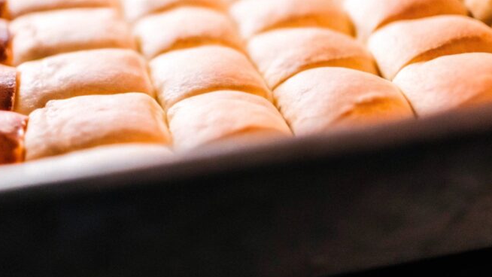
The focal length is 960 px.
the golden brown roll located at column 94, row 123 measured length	1.9 inches
